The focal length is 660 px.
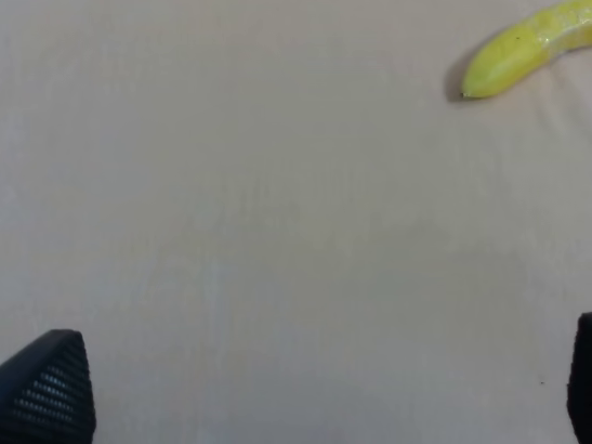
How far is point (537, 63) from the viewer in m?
0.475

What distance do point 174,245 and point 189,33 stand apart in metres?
0.192

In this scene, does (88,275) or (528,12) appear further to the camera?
(528,12)

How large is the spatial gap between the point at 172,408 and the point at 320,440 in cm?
8.1

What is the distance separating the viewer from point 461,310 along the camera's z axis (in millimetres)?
388

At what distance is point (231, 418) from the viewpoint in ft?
1.169

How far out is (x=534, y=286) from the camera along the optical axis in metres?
0.396

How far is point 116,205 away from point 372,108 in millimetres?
191

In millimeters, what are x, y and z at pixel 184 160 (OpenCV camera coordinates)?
(-76, -42, 450)

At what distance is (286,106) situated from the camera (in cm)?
47.6

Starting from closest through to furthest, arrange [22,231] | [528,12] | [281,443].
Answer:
1. [281,443]
2. [22,231]
3. [528,12]

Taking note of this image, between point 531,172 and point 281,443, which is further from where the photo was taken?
point 531,172

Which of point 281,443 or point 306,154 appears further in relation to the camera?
point 306,154

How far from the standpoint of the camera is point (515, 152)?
0.452 meters

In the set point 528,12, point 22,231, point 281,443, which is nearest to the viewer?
point 281,443

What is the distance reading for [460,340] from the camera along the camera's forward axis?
1.242ft

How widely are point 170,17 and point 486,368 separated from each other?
0.356 m

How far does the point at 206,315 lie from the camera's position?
38.9 cm

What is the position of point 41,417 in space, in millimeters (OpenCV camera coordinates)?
(-38, 29, 101)

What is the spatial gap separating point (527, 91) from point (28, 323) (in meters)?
0.370

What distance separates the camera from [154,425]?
35.5 centimetres

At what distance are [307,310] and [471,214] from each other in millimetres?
125

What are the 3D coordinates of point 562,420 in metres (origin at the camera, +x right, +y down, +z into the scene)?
(0.142, 0.106, 0.354)
